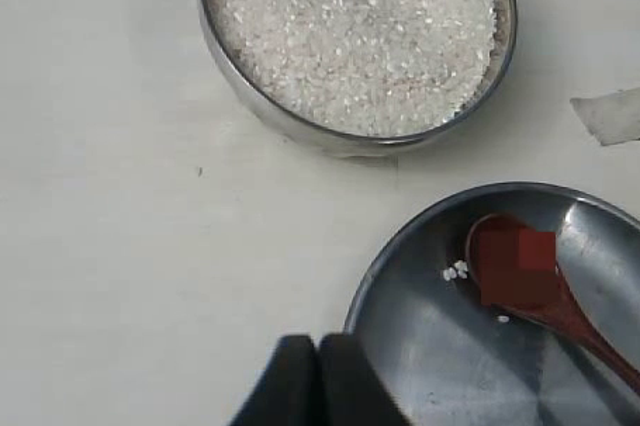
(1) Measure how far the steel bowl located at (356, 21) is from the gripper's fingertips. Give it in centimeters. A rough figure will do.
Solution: 20 centimetres
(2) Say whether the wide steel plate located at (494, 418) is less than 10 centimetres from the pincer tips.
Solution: no
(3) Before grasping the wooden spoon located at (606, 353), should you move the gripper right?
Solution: yes
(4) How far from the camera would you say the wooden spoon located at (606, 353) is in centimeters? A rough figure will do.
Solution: 32 centimetres
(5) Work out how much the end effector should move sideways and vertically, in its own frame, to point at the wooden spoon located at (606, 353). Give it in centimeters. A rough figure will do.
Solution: right: 13 centimetres and down: 10 centimetres
